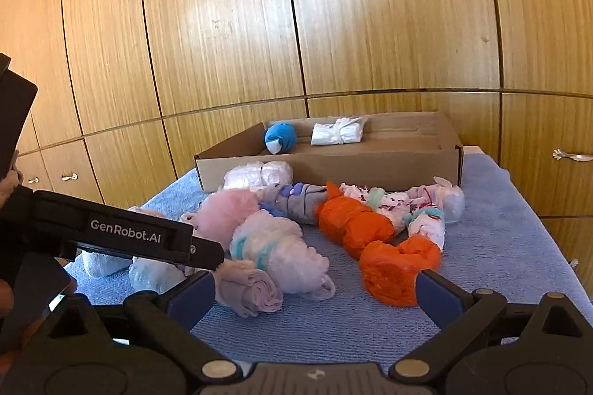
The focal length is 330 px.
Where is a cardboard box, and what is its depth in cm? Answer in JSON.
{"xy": [399, 165], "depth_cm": 31.8}
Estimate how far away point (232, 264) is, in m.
0.188
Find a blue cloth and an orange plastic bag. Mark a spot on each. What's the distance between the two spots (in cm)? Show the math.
Blue cloth: pixel (499, 246), depth ~ 21.7 cm
Orange plastic bag: pixel (389, 268), depth ~ 17.8 cm
Difference across the image ~ 9.7 cm
Depth difference = 21.7 - 17.8 = 3.9 cm
Total distance = sqrt(difference across the image**2 + depth difference**2) = sqrt(9.7**2 + 3.9**2) = 10.5 cm
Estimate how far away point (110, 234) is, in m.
0.129
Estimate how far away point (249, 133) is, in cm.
52.2
